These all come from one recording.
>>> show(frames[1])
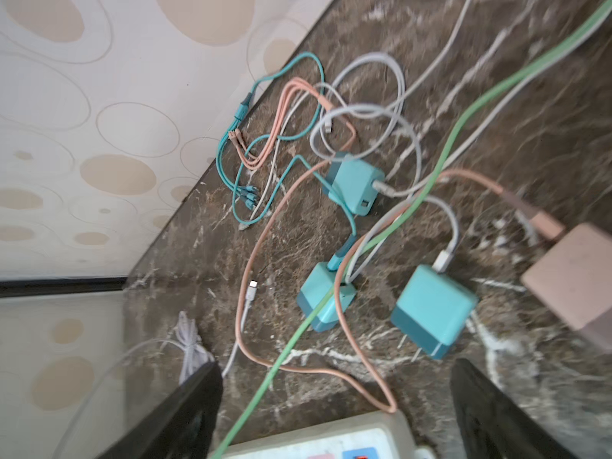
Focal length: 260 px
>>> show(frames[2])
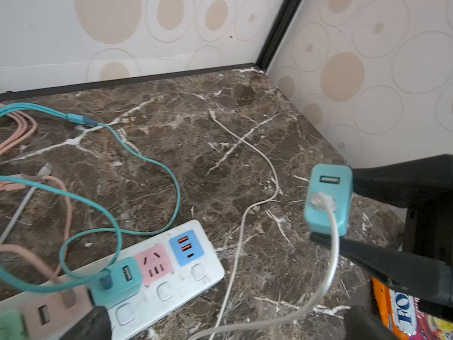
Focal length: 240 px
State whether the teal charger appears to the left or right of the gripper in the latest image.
right
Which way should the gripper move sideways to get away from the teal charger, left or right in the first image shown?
left
